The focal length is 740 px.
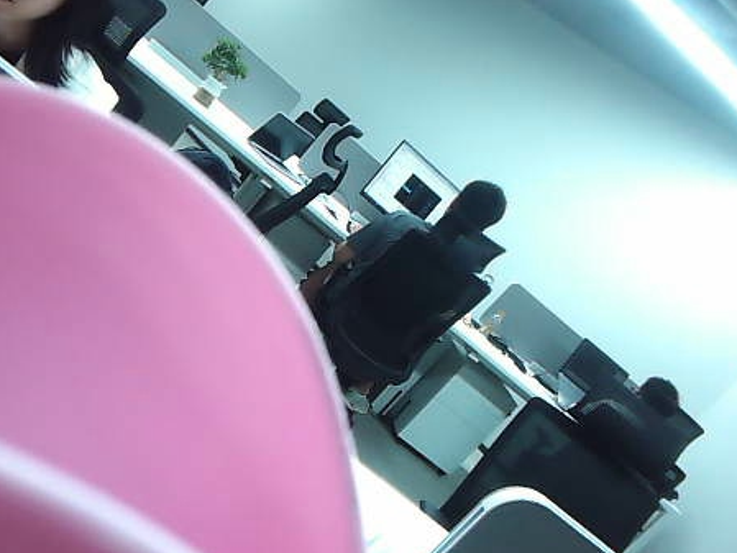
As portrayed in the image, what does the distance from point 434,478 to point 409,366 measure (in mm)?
1175

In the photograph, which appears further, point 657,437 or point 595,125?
point 595,125

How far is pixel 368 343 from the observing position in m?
3.21

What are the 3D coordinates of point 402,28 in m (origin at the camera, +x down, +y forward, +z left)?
(-1.576, 4.793, -0.216)

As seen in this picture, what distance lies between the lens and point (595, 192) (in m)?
4.55

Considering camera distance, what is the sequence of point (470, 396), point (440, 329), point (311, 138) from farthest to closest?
point (470, 396) > point (311, 138) > point (440, 329)

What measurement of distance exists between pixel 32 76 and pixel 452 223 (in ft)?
6.86

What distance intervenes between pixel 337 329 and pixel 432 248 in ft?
1.75

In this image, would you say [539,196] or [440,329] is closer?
[440,329]

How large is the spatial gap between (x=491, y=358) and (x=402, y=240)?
1.18 m

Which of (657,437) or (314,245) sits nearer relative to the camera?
(657,437)

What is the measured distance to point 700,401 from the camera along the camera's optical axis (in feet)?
14.49

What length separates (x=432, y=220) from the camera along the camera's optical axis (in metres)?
3.88

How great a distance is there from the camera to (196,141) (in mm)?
3436

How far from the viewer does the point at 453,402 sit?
167.15 inches

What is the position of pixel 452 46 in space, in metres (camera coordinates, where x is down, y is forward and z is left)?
(-1.437, 4.733, -0.520)

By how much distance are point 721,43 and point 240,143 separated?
262.4 centimetres

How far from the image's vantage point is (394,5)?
4.80 metres

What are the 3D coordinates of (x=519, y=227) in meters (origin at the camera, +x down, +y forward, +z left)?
(-0.299, 4.609, -0.913)

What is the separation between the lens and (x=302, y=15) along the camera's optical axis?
4905mm

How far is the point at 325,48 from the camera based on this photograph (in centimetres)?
488.1

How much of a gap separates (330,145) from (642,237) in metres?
2.55

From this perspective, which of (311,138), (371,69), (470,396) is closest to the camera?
(311,138)
